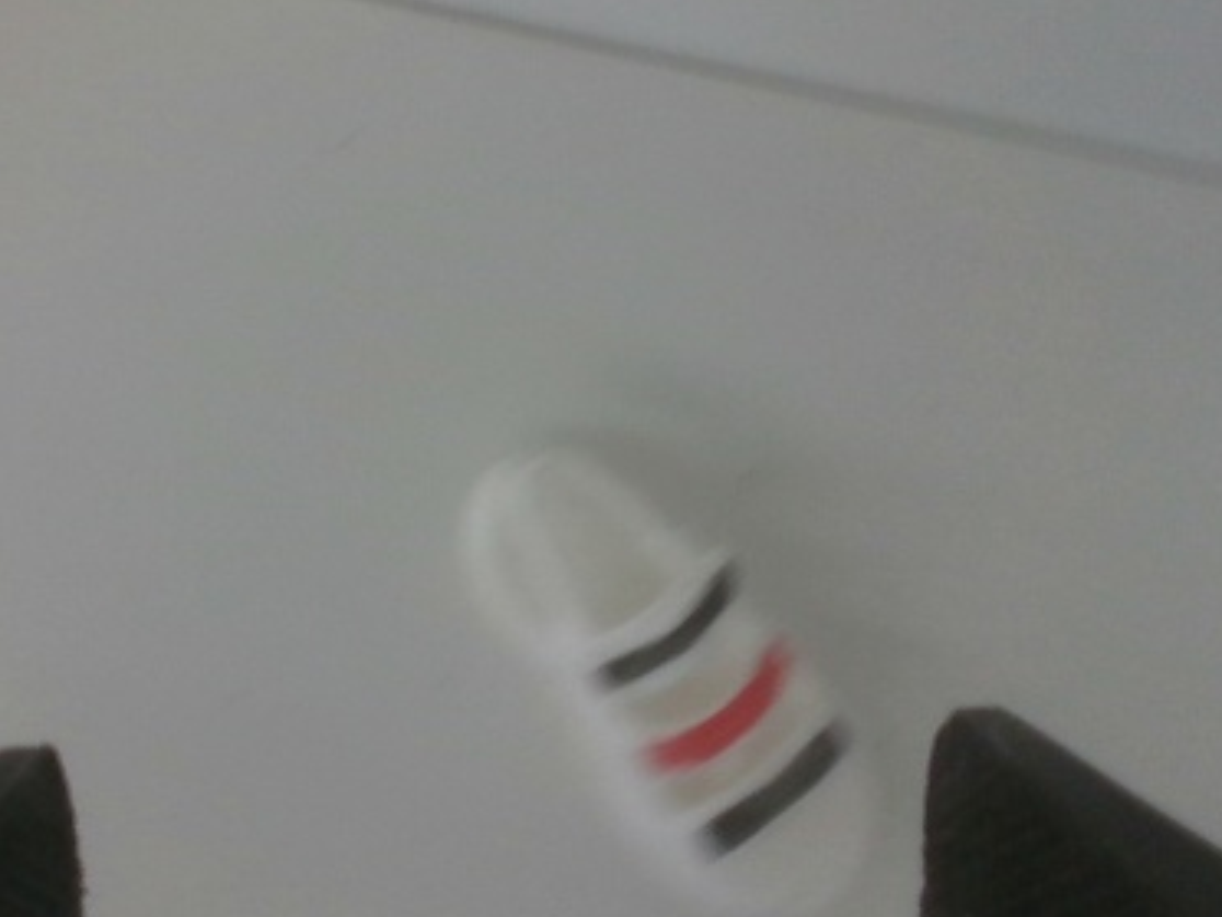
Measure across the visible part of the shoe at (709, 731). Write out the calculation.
Real span ≈ 13.2 cm
Opposite edges: (516, 462), (830, 900)
Apparent span = √((830 − 516)² + (900 − 462)²) = 539 px
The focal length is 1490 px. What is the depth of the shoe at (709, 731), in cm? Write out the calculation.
Depth = focal length × real span ÷ apparent span = 1490 × 13.2 ÷ 539 = 36.5 cm
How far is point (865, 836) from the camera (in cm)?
36.0
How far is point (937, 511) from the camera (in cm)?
39.2
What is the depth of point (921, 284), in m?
0.415
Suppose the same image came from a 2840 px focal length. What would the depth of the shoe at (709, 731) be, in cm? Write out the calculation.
Depth = focal length × real span ÷ apparent span = 2840 × 13.2 ÷ 539 = 69.6 cm
